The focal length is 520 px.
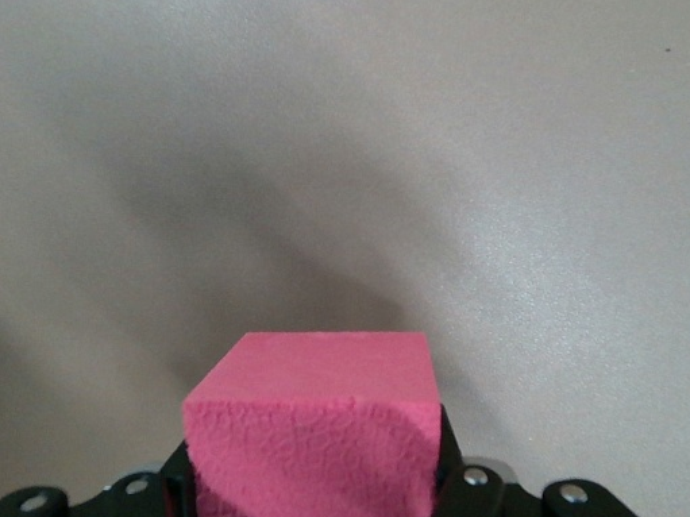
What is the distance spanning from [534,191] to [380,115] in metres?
0.065

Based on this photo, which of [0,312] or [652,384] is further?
[0,312]

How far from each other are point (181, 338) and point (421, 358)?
0.108 meters

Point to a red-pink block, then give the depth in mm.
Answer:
(313, 429), 119 mm

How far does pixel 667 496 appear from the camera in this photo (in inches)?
7.81

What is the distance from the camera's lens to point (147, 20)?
0.668 ft

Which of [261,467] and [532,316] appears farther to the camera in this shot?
[532,316]

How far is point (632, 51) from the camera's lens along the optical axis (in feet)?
0.612

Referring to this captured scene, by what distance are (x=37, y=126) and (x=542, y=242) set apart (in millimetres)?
206

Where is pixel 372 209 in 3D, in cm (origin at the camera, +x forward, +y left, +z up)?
(20.1, -1.0, 1.9)

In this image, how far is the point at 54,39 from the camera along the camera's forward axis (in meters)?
0.208

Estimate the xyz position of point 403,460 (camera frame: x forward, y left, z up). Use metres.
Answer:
(0.119, -0.013, -0.046)

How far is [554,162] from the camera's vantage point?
193mm

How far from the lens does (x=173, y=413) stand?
215mm

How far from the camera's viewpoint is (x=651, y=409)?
196 mm

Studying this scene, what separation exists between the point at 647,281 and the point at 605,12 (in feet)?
0.334

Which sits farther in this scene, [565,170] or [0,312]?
[0,312]

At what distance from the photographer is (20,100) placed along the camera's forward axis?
0.693ft
